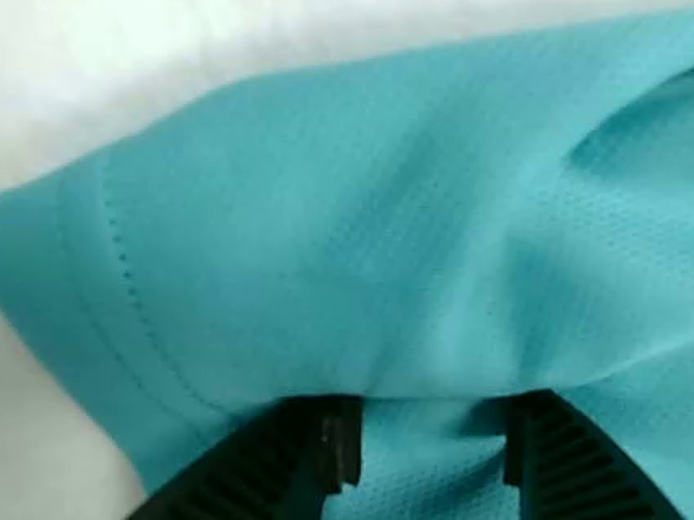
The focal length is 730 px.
Camera distance of the surface at column 590, row 4 in cm? Return JSON.
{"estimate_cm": 12.6}

Compare the depth of the surface at column 618, row 199 and the surface at column 374, row 455; which is closer to the camera? Return JSON.
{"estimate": "surface at column 618, row 199"}

camera to the surface at column 12, row 415 distance pls
Use cm. Return JSON.
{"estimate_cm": 14.7}

